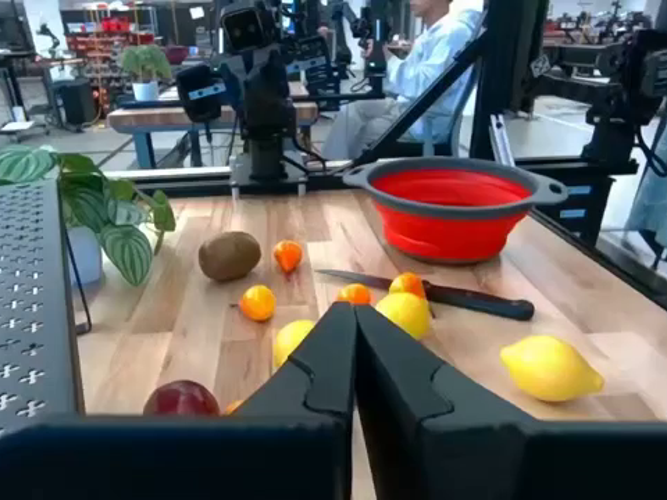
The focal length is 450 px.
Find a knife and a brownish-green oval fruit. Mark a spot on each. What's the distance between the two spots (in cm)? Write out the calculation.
Knife: at (514, 310), depth ≈ 42.7 cm
Brownish-green oval fruit: at (231, 250), depth ≈ 48.9 cm
Offset across the image ≈ 28.6 cm
Depth offset = 48.9 − 42.7 = 6.2 cm
Total distance = √(offset across the image² + depth offset²) = √(28.6² + 6.2²) = 29.3 cm
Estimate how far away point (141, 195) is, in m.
0.482
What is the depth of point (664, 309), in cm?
44.5
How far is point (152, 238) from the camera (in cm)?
58.1
